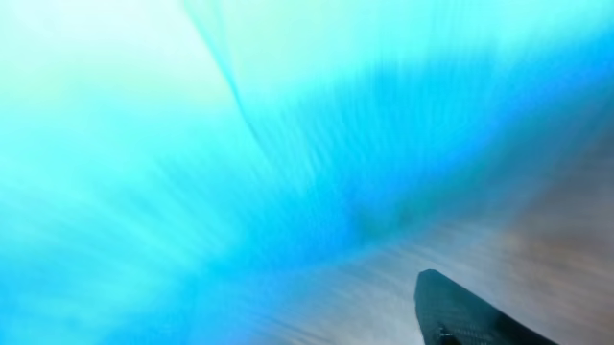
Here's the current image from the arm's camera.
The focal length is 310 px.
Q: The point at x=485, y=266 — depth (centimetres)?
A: 26.0
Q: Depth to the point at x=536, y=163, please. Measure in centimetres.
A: 24.2
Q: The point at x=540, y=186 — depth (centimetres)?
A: 24.0
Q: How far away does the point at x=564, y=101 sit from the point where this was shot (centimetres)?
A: 23.3
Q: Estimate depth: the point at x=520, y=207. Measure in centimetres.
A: 24.7
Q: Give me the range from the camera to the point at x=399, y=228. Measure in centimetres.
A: 30.9
